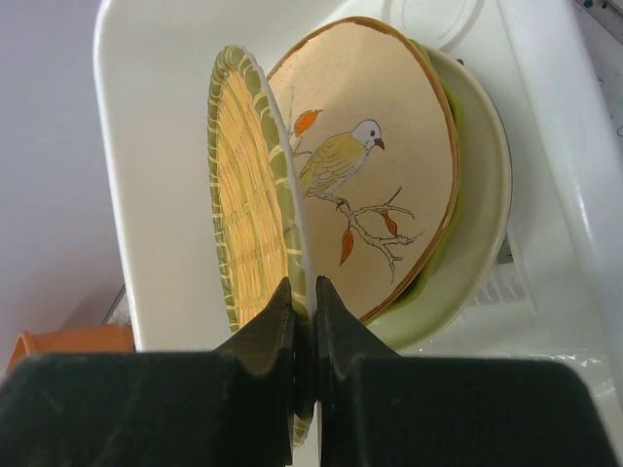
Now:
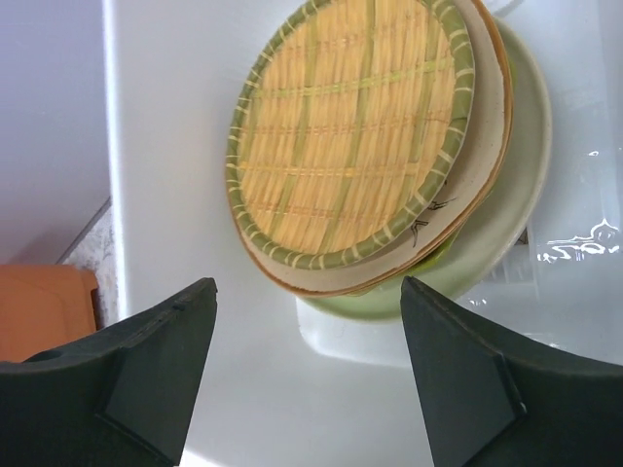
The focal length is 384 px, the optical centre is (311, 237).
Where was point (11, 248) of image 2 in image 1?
[60, 315]
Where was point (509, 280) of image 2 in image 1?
[503, 300]
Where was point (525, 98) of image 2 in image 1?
[477, 126]
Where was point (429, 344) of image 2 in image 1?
on the gripper
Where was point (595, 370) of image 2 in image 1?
on the gripper
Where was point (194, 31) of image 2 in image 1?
[180, 107]
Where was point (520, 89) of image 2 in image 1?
[472, 119]
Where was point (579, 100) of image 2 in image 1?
[537, 116]
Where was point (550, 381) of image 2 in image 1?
on the gripper
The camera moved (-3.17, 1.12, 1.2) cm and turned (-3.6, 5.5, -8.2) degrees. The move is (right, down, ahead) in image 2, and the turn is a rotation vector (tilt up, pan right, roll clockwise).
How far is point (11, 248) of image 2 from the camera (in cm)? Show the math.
In image 1: (60, 315)
Lens distortion: small
Corrected for the turn = (60, 315) rotated by (3.6, -5.5, 8.2) degrees = (-1, 253)
Disparity in x = -1 - 11 = -12 px
Pixels from centre = -1 - 311 = -312 px
Depth = (focal length * move right - pixels from centre * move ahead) / disparity = (384 * (-3.17) - (-312) * 1.2) / (-12) = (-1217.28 - (-374.4)) / (-12) = -842.88 / (-12) = 70.2 cm
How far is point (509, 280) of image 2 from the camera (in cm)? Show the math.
In image 1: (503, 300)
Lens distortion: small
Corrected for the turn = (503, 300) rotated by (3.6, -5.5, 8.2) degrees = (449, 296)
Disparity in x = 449 - 509 = -60 px
Pixels from centre = 449 - 311 = 138 px
Depth = (focal length * move right - pixels from centre * move ahead) / disparity = (384 * (-3.17) - 138 * 1.2) / (-60) = (-1217.28 - 165.6) / (-60) = -1382.88 / (-60) = 23.0 cm
